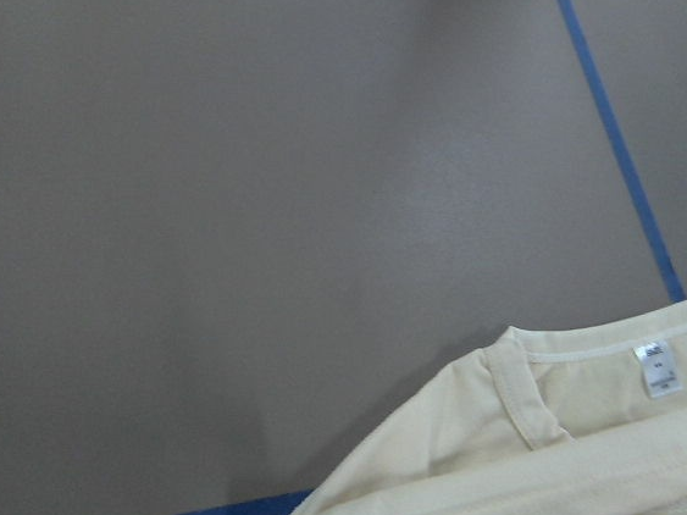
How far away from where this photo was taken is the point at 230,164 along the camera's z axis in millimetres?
289

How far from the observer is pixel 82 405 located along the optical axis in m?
0.24

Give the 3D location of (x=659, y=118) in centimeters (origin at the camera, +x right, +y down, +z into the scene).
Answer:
(19.5, -8.5, 34.6)

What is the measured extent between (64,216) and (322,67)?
15.7 cm

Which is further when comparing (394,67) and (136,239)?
(394,67)

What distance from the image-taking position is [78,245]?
0.858 feet

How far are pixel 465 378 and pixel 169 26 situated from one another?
24.5cm

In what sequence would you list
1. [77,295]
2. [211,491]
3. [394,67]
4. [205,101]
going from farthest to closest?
[394,67] > [205,101] > [77,295] > [211,491]

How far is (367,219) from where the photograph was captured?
0.946 feet

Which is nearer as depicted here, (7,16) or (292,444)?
(292,444)

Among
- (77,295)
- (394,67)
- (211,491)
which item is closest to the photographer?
(211,491)

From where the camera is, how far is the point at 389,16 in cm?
34.3

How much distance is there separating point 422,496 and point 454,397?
0.158ft

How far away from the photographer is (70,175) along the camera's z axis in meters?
0.27

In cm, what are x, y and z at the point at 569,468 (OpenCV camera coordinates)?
(9.9, 9.2, 24.6)

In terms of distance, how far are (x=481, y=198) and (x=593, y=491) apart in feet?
0.49

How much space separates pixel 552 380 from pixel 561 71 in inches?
7.60

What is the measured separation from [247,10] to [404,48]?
9.3cm

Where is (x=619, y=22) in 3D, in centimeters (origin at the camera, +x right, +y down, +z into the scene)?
(18.3, -15.6, 37.2)

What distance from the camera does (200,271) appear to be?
0.870 feet

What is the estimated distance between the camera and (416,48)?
1.106 feet

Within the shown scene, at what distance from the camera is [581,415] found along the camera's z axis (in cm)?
27.0

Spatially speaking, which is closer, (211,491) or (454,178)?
(211,491)
